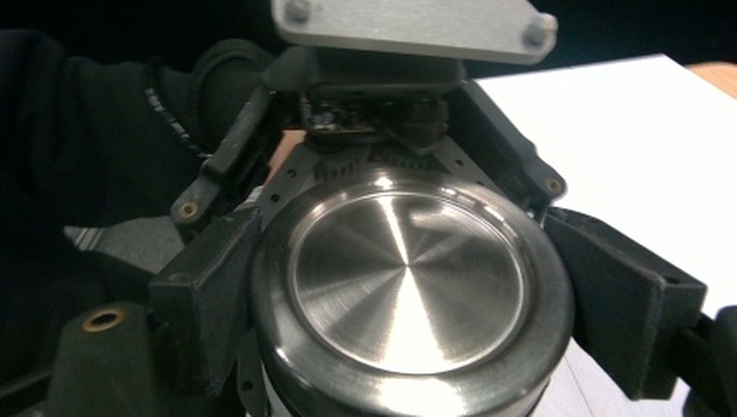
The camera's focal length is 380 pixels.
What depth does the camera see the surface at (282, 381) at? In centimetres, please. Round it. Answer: 7 cm
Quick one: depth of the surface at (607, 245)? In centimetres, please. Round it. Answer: 7 cm
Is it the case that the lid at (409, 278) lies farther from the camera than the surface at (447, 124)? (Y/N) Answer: N
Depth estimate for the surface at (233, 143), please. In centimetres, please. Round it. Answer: 12 cm
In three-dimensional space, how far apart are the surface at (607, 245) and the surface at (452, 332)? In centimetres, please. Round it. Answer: 4 cm
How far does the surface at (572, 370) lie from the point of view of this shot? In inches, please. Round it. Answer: 9 in
